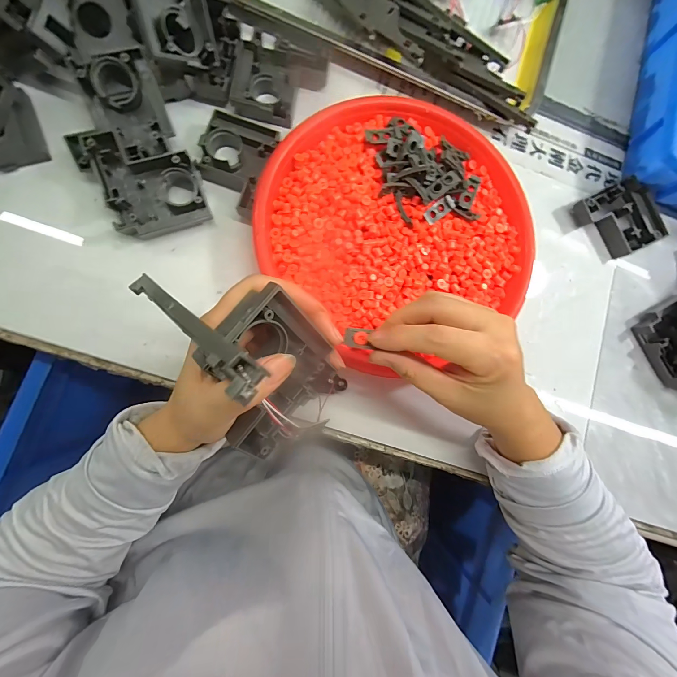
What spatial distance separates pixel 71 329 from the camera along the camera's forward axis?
258mm

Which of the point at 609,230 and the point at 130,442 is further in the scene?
the point at 609,230

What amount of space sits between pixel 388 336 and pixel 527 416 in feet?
0.374

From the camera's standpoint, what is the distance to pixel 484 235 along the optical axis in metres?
0.306

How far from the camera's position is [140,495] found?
20.8cm

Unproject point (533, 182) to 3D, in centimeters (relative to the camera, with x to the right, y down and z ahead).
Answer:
(21.6, -17.3, 35.6)

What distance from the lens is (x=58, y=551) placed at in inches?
8.27

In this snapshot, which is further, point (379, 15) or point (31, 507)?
point (379, 15)

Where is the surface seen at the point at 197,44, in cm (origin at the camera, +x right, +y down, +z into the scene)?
(-11.8, -24.5, 26.2)

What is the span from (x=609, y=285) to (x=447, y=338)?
29.4 centimetres

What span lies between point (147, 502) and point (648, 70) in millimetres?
674

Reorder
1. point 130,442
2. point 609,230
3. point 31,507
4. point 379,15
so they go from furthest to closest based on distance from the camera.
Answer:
point 609,230 > point 379,15 > point 31,507 > point 130,442

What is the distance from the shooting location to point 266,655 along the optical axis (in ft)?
0.565

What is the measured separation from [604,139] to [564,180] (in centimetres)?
8.2

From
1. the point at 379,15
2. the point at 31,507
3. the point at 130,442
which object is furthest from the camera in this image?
the point at 379,15

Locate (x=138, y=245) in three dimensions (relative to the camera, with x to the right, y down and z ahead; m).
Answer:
(-0.177, -0.082, 0.277)

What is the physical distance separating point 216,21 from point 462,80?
0.795 ft

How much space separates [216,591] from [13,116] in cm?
38.3

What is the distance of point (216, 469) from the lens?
364 millimetres

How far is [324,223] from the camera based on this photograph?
27.9 centimetres

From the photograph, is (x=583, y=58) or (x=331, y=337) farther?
(x=583, y=58)

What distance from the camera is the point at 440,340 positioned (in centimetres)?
18.4

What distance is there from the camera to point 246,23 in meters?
0.302
